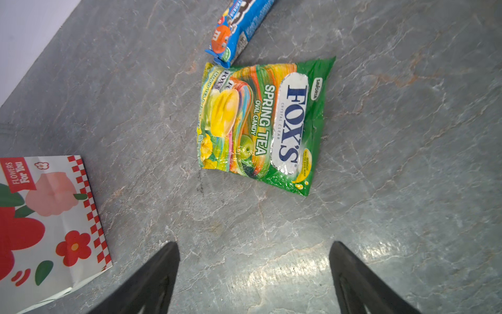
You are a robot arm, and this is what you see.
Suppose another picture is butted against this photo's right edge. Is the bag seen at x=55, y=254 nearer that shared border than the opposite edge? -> No.
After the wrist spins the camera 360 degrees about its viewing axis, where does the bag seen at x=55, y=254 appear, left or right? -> Left.
